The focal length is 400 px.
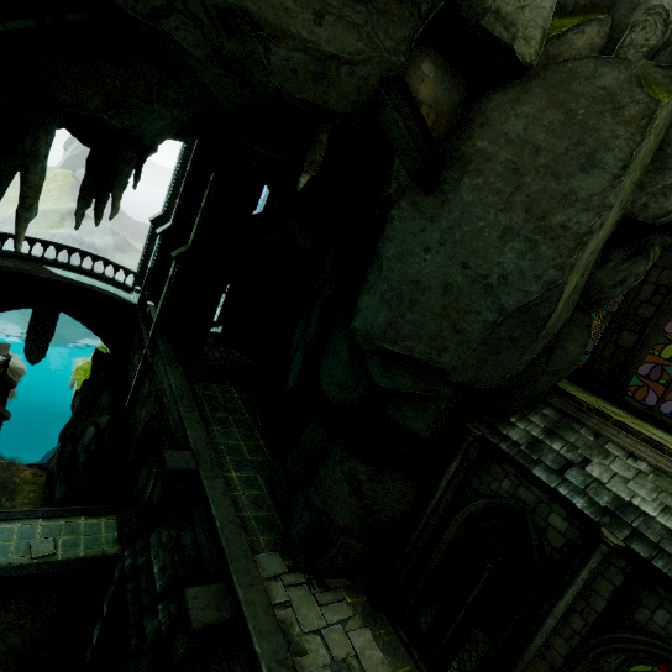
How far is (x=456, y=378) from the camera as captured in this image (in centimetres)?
862

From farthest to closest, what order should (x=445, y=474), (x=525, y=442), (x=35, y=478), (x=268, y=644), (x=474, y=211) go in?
(x=35, y=478) > (x=445, y=474) > (x=525, y=442) > (x=268, y=644) > (x=474, y=211)

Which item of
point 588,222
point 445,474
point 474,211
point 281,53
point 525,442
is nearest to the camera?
point 281,53

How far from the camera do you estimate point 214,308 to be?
20536 millimetres

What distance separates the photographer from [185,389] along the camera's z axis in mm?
15989

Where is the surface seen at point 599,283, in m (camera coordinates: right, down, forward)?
(6.17, -1.26, 9.62)

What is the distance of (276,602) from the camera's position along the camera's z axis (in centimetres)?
990

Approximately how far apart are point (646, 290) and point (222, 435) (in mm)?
14591

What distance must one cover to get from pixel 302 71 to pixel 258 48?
73 centimetres

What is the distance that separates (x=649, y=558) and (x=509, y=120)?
7951 mm

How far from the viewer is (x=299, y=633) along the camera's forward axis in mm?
9524

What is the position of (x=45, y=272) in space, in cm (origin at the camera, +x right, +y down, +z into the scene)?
(-1757, -387, 2276)

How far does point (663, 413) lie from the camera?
23.5m

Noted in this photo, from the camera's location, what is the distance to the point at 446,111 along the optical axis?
7207 mm

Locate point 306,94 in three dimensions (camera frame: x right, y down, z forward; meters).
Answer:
(-0.46, -3.76, 5.98)

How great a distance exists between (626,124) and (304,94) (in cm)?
524

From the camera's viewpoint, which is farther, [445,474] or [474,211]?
[445,474]

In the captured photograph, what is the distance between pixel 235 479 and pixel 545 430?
955cm

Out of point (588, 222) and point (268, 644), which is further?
point (268, 644)

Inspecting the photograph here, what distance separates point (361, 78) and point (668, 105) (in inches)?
198

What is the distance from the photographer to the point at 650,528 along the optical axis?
7.54 meters

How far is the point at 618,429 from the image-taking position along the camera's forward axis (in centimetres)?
892
